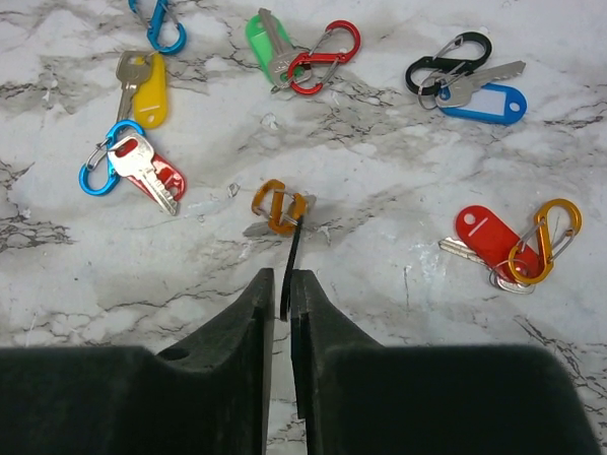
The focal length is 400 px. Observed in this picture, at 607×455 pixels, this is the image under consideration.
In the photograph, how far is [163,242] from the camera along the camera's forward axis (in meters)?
0.23

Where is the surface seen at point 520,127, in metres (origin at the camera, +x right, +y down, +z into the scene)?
(0.120, -0.055, 0.219)

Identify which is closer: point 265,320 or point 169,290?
point 265,320

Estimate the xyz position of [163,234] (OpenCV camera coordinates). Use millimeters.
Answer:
(-82, 4, 233)

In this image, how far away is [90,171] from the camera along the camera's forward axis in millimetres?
240

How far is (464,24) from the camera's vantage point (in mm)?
229

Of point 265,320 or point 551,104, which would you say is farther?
point 551,104

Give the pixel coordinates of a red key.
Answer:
[162,180]

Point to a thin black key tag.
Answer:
(290, 262)

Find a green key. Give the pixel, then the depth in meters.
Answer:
[264,35], 0.237 meters

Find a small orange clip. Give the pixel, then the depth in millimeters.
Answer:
(279, 206), 224 millimeters

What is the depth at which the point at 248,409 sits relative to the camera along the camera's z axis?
0.08m

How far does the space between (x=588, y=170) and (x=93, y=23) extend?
0.31 m

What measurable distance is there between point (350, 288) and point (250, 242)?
2.44 inches

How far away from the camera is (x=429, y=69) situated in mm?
225

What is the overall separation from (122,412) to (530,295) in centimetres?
22.3

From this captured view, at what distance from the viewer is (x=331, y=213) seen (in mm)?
224

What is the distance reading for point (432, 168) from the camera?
0.22 meters

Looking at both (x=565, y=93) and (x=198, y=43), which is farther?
(x=198, y=43)

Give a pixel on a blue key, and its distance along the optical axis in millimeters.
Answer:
(485, 102), 221 millimeters

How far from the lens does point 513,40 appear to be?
0.23 m

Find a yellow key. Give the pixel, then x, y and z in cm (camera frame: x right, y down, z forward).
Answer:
(149, 100), at (-9.3, -7.7, 23.9)

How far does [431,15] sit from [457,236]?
0.425 ft
